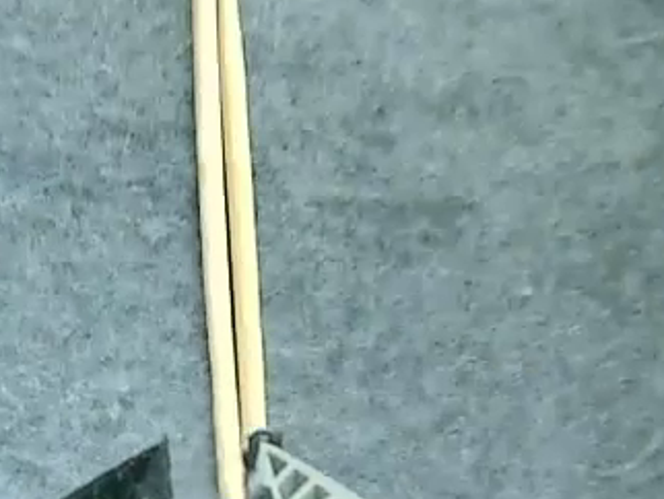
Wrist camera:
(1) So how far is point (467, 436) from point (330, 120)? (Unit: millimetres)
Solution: 76 mm.
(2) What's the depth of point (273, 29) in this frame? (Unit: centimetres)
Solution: 20.9 cm.
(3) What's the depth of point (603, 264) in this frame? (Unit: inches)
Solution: 8.4 in.
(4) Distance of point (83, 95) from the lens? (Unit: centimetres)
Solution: 20.4 cm.
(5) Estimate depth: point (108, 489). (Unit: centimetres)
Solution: 11.4 cm.
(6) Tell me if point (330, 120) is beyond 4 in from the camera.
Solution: Yes.
